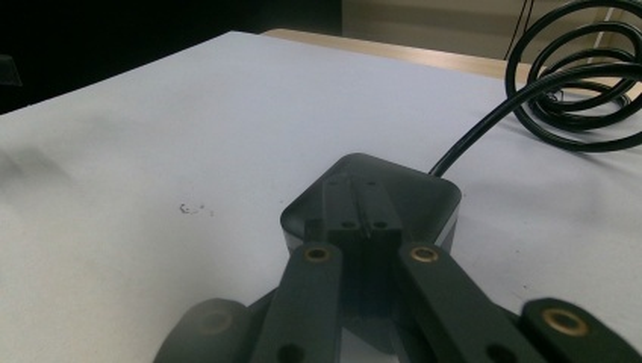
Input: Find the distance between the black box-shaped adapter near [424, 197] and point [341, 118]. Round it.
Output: 7 inches
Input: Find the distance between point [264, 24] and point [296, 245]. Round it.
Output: 41 inches
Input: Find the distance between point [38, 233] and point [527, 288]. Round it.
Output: 12 inches
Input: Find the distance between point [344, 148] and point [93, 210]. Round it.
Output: 8 inches
